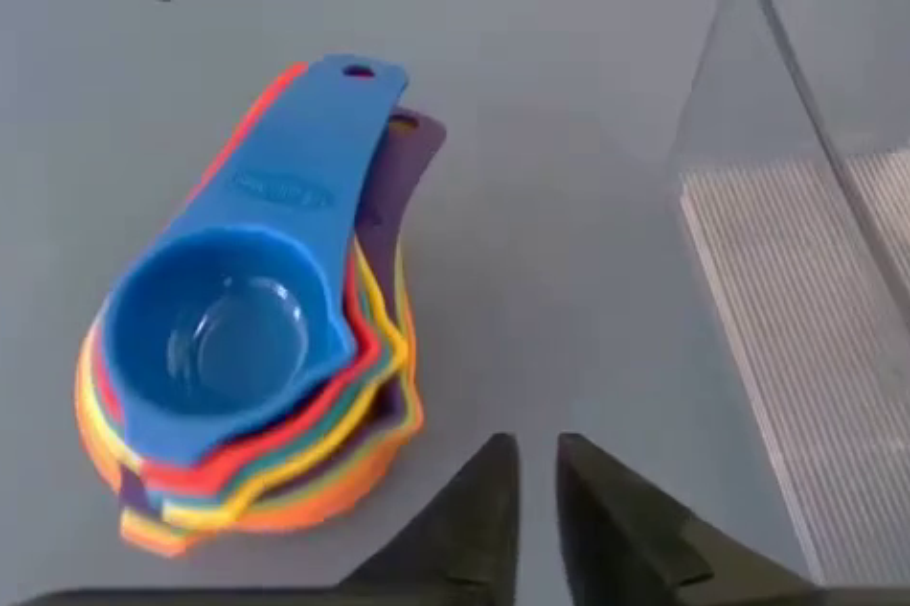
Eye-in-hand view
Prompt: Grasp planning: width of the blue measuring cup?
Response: 0.054 m

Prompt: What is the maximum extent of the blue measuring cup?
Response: 0.095 m

